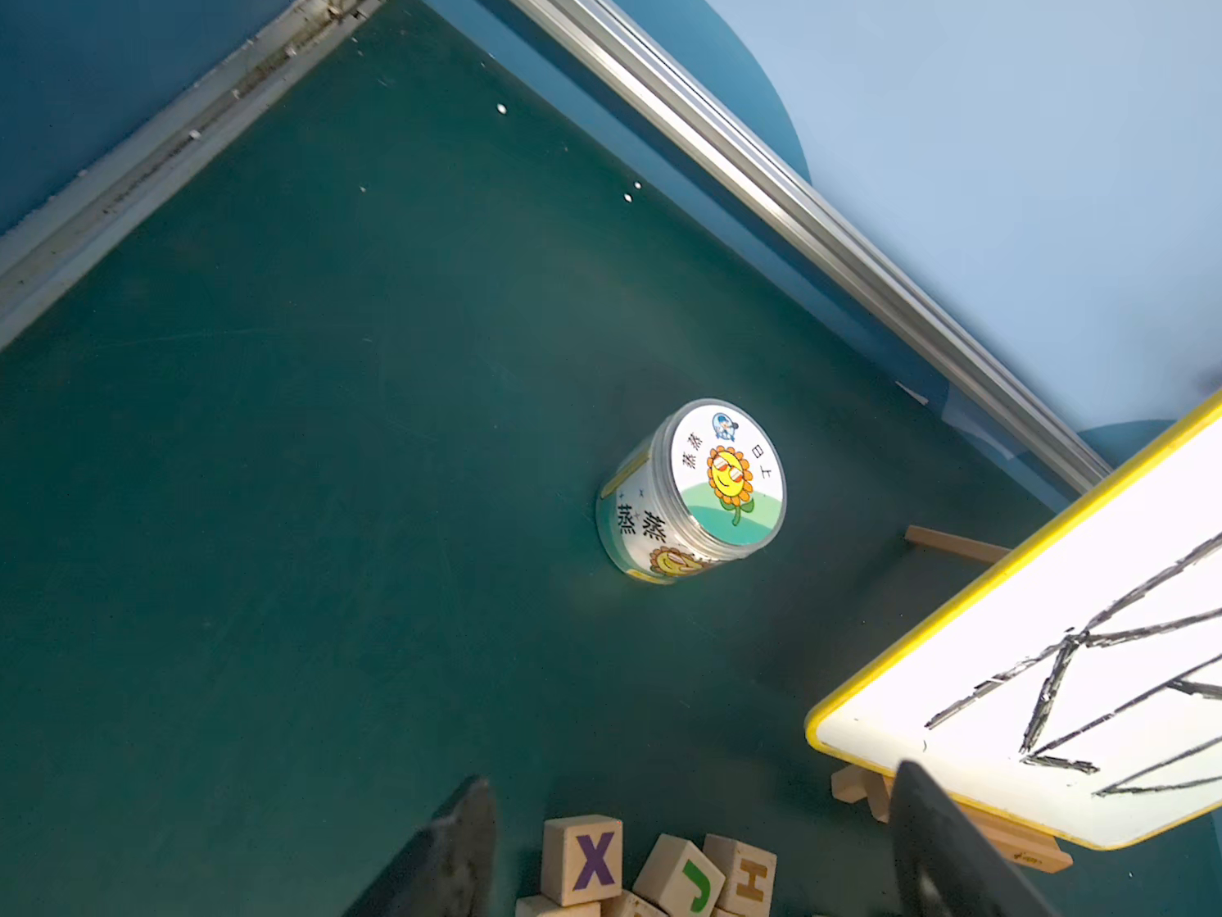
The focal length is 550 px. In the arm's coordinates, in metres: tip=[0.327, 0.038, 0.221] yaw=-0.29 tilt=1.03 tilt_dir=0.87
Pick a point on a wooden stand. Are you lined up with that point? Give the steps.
Wooden stand: pixel (1024, 846)
Spot straight below the gripper: (439, 758)
Error right in the image ≈ 0.375 m
Error up in the image ≈ -0.055 m
Image right, in the arm's axes = (cos(yaw), sin(yaw)) = (cos(-0.29), sin(-0.29)) = (0.958, -0.286)
Image up, in the arm's axes = (-sin(yaw), cos(yaw)) = (0.286, 0.958)
Move = error right · image right + error up · image up = 0.375 · (0.958, -0.286) + (-0.055) · (0.286, 0.958) = (0.344, -0.160) m
Goal = tip + move = (0.327, 0.038) + (0.344, -0.160) = (0.671, -0.122) m
Distance to move = √(0.344² + (-0.160)²) = 0.379 m
Lined up (within 0.02 m)? 0.379 ≥ 0.02, so no
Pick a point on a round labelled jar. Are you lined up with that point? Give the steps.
Round labelled jar: pixel (691, 505)
Spot straight below the gripper: (439, 758)
Error right in the image ≈ 0.082 m
Error up in the image ≈ 0.105 m
Image right, in the arm's axes = (cos(yaw), sin(yaw)) = (cos(-0.29), sin(-0.29)) = (0.958, -0.286)
Image up, in the arm's axes = (-sin(yaw), cos(yaw)) = (0.286, 0.958)
Move = error right · image right + error up · image up = 0.082 · (0.958, -0.286) + 0.105 · (0.286, 0.958) = (0.109, 0.077) m
Goal = tip + move = (0.327, 0.038) + (0.109, 0.077) = (0.436, 0.115) m
Distance to move = √(0.109² + 0.077²) = 0.133 m
Lined up (within 0.02 m)? 0.133 ≥ 0.02, so no
